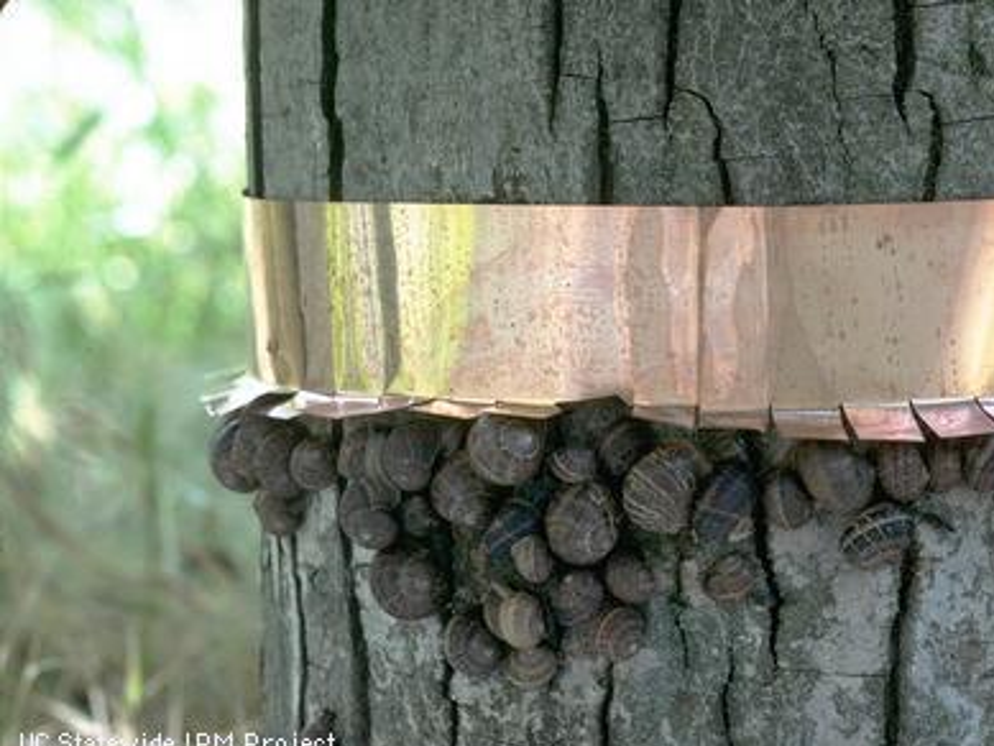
Prompt: Camera distance of the brown snail shell near (660, 489) (cm)?
Response: 84.3 centimeters

Prompt: what depth is the point at (928, 535) at
[cm]
Response: 87.0 centimeters

Prompt: The point at (637, 394) — depth (cm)?
Response: 84.2 centimeters

